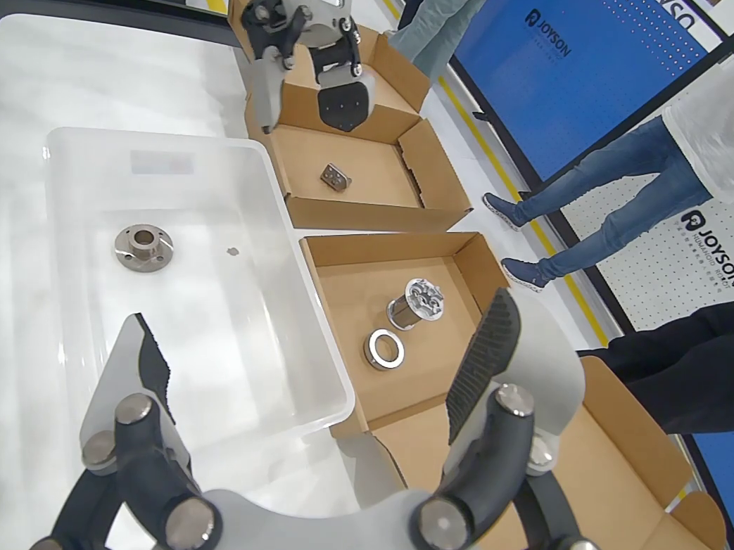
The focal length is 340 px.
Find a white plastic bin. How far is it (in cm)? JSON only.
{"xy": [234, 316], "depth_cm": 36.1}
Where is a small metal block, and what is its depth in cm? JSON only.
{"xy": [331, 176], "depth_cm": 50.7}
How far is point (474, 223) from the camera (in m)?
1.72
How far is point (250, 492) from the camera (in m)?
0.29
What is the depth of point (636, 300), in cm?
159.5
